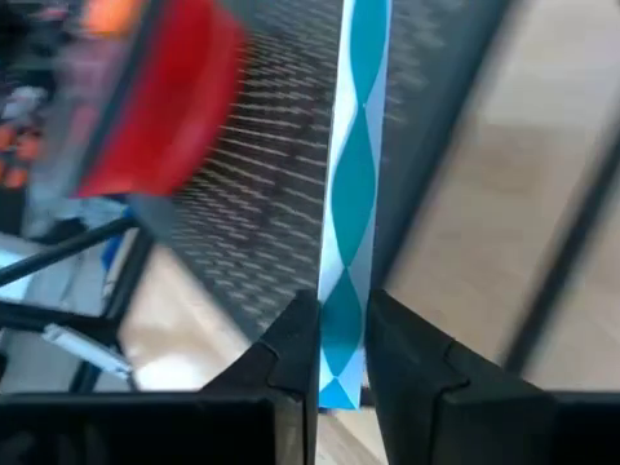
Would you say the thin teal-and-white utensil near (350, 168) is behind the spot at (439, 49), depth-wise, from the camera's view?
No

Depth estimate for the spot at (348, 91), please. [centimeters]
About 9.7 cm.

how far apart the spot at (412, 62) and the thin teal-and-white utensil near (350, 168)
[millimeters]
I get 80 mm.

